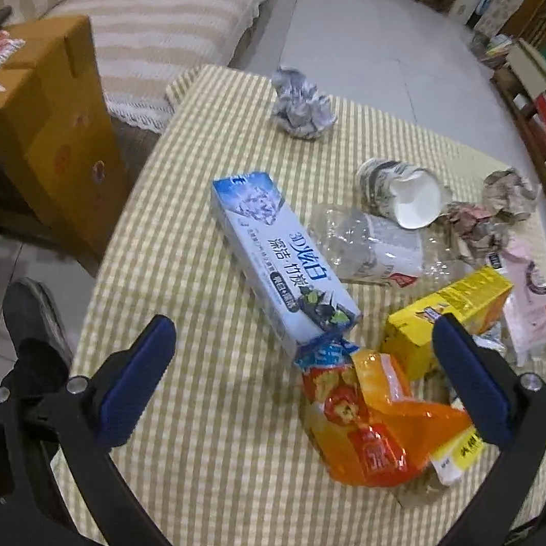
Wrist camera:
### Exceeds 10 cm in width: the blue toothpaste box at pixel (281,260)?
Nope.

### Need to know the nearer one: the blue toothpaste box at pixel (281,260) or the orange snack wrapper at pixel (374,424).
The orange snack wrapper.

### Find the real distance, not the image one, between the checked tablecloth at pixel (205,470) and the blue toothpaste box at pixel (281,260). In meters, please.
0.16 m.

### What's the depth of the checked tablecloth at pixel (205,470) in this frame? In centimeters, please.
17 cm.

